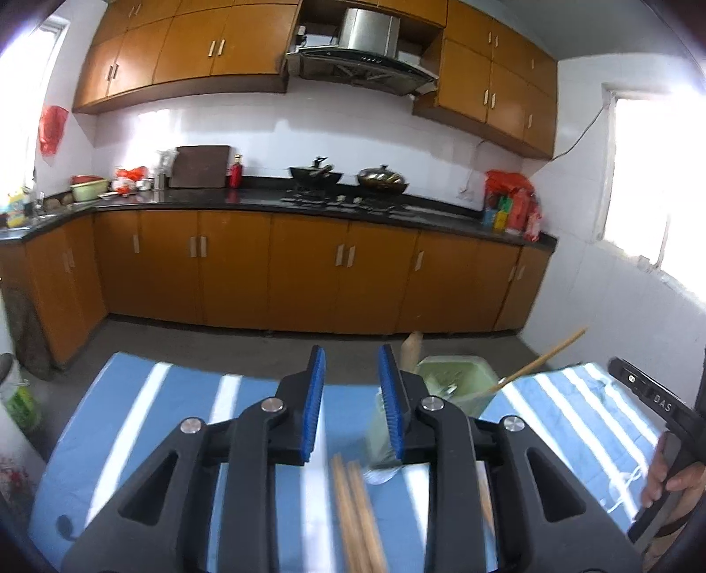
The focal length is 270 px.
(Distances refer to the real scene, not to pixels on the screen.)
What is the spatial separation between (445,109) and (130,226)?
194.6 centimetres

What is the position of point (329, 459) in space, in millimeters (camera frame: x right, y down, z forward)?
(-29, 222, 300)

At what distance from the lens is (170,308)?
131.5 centimetres

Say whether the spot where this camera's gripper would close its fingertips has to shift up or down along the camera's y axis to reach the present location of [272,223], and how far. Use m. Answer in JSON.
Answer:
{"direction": "up", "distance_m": 0.346}

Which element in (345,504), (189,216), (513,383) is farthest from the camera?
(189,216)

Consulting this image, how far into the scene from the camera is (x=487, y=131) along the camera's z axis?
150.7 centimetres

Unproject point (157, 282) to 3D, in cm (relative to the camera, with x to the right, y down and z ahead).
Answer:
(-108.7, -3.1, 123.5)

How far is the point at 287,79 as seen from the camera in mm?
1306

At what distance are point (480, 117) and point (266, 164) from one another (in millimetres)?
1435

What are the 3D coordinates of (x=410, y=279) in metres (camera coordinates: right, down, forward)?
(0.331, -0.046, 1.509)

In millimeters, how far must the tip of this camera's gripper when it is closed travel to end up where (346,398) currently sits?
310

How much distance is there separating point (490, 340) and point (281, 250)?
159.8 cm

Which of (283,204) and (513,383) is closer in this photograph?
(513,383)

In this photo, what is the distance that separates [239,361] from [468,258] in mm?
1417

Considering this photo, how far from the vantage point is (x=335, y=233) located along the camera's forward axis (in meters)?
1.32

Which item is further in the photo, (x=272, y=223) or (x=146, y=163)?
(x=146, y=163)

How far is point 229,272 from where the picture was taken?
130.1 centimetres

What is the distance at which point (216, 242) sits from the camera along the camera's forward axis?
48.08 inches

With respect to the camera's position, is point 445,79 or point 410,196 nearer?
point 445,79

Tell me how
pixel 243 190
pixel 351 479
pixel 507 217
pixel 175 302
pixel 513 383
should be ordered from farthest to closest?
pixel 507 217 > pixel 243 190 > pixel 175 302 > pixel 513 383 > pixel 351 479

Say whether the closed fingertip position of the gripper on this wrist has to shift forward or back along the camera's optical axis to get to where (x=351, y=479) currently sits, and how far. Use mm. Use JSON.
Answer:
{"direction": "forward", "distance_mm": 143}

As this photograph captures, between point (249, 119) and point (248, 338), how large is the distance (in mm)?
1414

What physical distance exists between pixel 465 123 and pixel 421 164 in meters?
0.46

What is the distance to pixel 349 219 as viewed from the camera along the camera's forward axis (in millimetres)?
1306

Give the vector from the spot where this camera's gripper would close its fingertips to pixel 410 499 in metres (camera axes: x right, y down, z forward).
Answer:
(0.072, 0.226, 0.122)

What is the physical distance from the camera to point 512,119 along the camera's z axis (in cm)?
136.2

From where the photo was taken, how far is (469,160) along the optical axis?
181.1 cm
